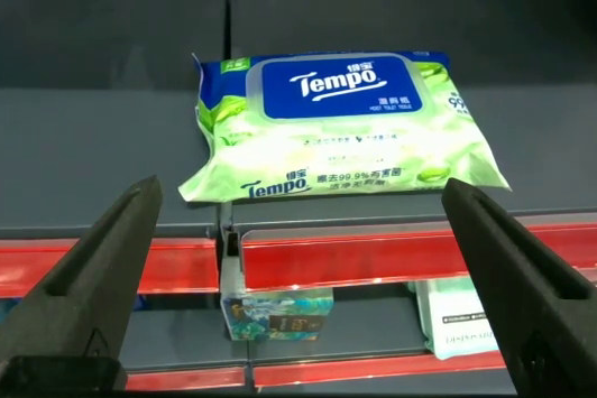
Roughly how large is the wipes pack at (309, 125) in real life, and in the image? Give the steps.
True size ≈ 16.6 cm
Opposite edges: (203, 131), (470, 117)
Size in pixels = sqrt((470 - 203)^2 + (131 - 117)^2) = 267 px
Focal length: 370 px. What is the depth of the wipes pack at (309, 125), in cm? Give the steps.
Depth = focal length * true size / size in pixels = 370 * 16.6 / 267 = 23.0 cm
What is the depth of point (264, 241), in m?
0.230
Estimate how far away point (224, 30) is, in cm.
35.3
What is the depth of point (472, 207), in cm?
10.4
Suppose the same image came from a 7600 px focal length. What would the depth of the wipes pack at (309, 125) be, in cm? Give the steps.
Depth = focal length * true size / size in pixels = 7600 * 16.6 / 267 = 472.5 cm
